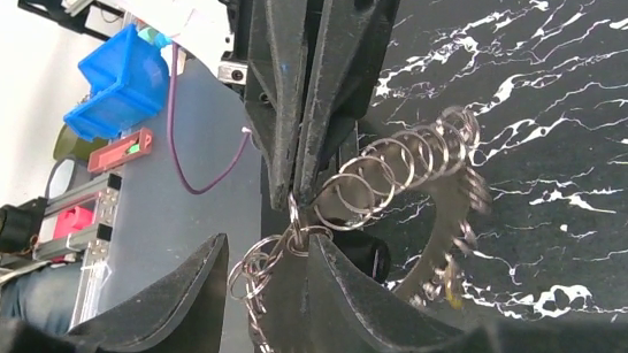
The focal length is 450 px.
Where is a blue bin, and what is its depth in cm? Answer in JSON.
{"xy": [127, 71], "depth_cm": 85.0}
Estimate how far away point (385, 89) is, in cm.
57.2
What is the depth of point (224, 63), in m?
0.223
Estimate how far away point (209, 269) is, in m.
0.109
